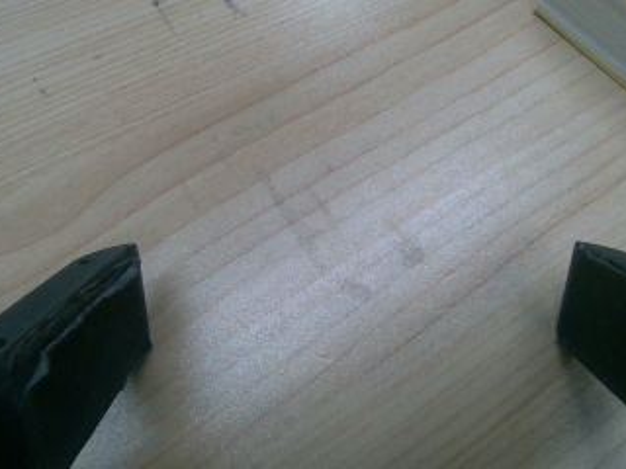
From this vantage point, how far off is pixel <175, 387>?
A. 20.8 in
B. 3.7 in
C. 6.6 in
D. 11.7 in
B
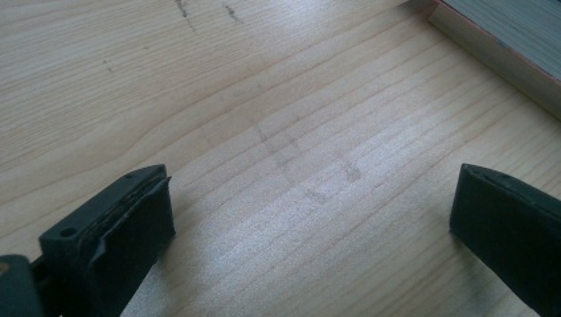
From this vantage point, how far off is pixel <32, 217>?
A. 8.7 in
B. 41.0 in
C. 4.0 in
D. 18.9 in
C
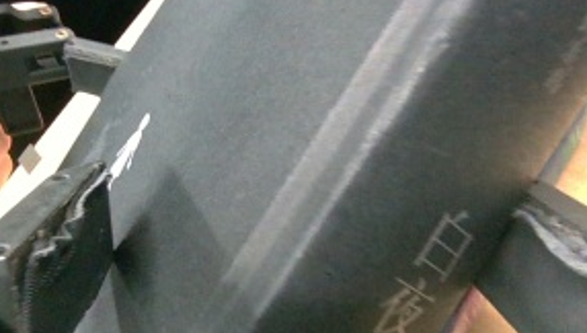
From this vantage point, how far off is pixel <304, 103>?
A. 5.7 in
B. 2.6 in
B
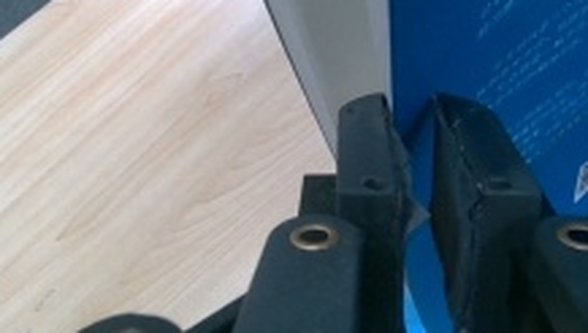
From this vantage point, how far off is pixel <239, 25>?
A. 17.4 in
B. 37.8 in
A
